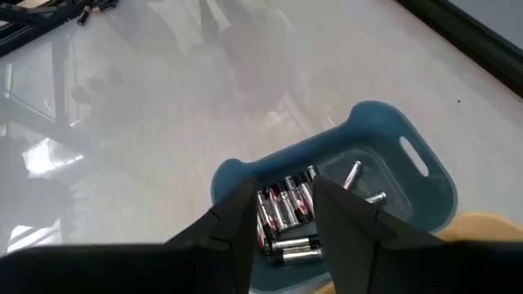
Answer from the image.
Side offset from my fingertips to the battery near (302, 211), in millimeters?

That's 26 millimeters to the right.

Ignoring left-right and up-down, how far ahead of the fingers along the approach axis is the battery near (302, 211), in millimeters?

Around 97 millimeters to go.

